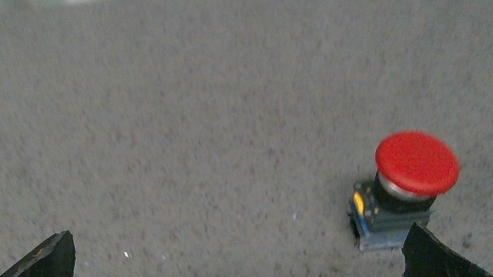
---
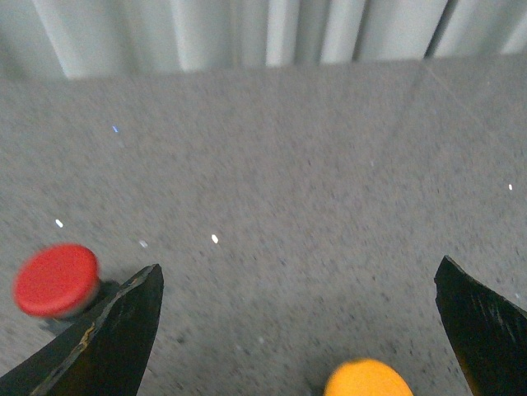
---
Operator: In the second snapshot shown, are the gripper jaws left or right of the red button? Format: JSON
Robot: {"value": "right"}
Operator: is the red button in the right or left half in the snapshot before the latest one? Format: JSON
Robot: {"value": "right"}
